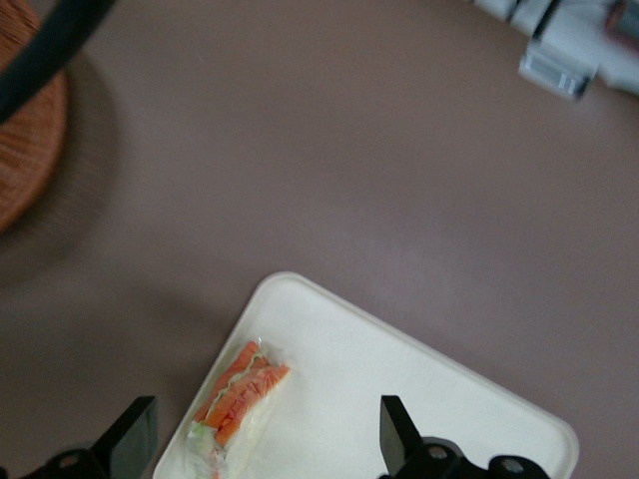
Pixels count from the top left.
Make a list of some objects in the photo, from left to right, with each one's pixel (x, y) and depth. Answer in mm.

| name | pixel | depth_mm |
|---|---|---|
| brown wicker basket | [31, 141] | 382 |
| wrapped sandwich | [224, 431] | 347 |
| white tray | [342, 358] | 401 |

